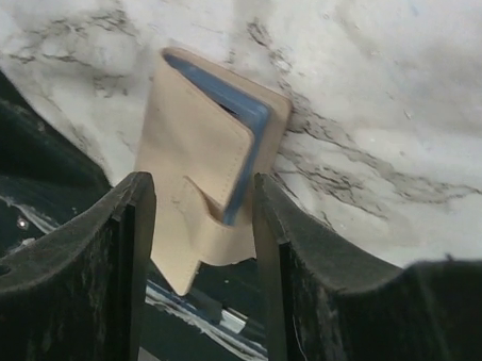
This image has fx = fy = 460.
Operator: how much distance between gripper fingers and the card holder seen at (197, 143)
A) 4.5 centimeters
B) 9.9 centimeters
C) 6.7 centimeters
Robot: C
